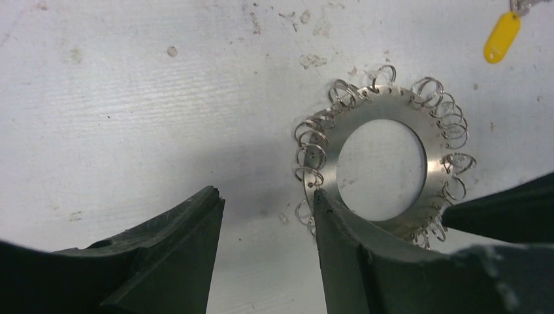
Would the yellow-tagged key @ (506, 29) remain out ahead of the end effector after it moves 79 millimeters forward? Return a boolean. True
Q: lateral offset of the yellow-tagged key @ (506, 29) from the end effector's fingertips. Right by 212 millimeters
